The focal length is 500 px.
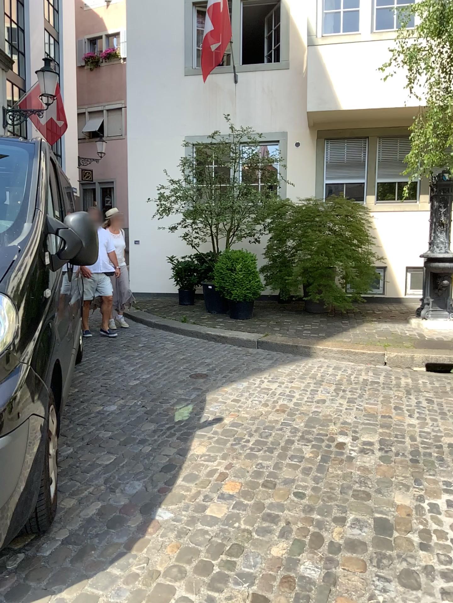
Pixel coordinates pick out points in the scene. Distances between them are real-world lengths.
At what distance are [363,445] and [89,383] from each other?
95.6 inches

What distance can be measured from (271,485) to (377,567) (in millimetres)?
771

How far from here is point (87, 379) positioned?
181 inches

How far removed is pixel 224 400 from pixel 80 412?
1.14 metres

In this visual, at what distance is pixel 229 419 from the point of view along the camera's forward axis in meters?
3.70

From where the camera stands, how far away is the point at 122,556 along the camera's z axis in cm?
209

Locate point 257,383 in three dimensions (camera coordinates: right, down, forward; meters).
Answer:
(0.28, 0.79, 4.70)

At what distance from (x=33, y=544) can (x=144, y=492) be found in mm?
600

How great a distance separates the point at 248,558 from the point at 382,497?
2.91 feet

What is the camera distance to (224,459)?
3008mm

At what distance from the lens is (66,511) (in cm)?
242

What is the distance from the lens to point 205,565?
6.66 ft

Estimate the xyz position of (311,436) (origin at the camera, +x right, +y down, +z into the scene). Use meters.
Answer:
(0.57, 0.92, 3.40)

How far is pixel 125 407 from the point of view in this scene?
3877 mm

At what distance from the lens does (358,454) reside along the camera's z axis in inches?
122

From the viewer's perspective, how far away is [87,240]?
2607 millimetres

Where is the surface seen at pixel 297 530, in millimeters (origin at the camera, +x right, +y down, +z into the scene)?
(320, 1055, 2297)
